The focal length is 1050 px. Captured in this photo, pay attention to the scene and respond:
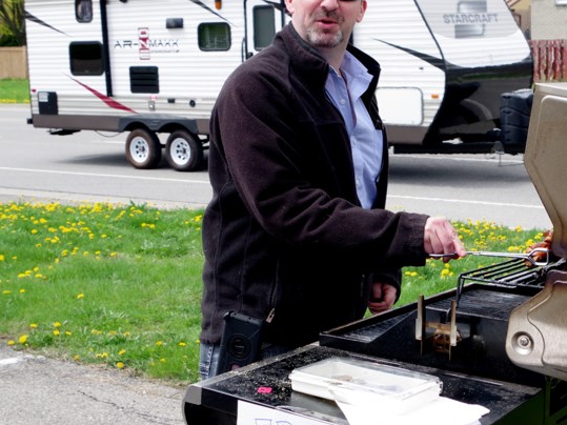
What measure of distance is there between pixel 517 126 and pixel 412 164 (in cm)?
324

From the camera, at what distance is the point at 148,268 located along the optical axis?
8188 mm

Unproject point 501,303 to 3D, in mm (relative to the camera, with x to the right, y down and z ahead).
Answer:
(482, 202, 2296)

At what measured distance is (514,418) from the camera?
195cm

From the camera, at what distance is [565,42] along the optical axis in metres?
31.3

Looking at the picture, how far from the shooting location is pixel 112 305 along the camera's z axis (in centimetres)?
713

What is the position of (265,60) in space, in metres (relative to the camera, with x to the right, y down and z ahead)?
(-0.04, -0.36, 2.52)

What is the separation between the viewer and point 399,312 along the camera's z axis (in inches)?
100

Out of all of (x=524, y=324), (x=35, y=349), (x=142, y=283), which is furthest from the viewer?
(x=142, y=283)

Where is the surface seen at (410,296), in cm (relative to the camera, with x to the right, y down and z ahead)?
(84, 55, 686)

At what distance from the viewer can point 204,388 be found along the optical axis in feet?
7.10

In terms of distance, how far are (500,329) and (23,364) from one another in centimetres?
449

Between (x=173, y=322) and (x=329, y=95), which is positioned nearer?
(x=329, y=95)

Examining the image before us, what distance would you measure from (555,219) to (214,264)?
104cm

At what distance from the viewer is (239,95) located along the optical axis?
97.9 inches

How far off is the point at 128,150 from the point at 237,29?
2766 millimetres

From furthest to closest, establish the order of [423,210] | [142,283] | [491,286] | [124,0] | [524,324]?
[124,0] > [423,210] > [142,283] > [491,286] > [524,324]

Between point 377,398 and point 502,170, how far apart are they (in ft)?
43.3

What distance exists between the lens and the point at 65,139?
21.2 meters

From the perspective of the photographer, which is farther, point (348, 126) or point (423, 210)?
point (423, 210)

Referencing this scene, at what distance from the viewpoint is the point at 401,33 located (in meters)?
13.5

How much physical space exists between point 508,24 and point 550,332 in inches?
515

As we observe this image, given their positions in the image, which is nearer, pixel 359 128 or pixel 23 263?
pixel 359 128
